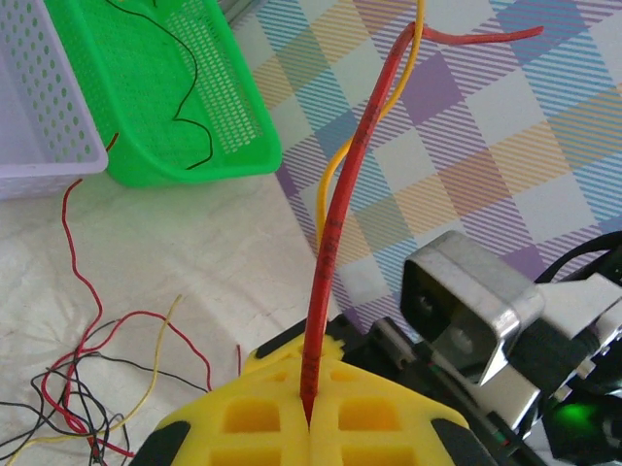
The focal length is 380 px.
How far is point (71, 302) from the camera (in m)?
0.35
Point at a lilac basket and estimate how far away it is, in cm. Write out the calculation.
Position in the image: (49, 150)
Endpoints: (53, 26), (53, 191)
Size in pixels = 191 - 26 = 165 px
True size ≈ 15.1 cm
Depth = focal length * true size / size in pixels = 380 * 15.1 / 165 = 34.8 cm
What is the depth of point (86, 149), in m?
0.34
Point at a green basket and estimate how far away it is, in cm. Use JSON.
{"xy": [155, 170], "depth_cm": 37.0}
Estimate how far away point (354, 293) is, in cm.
78.3
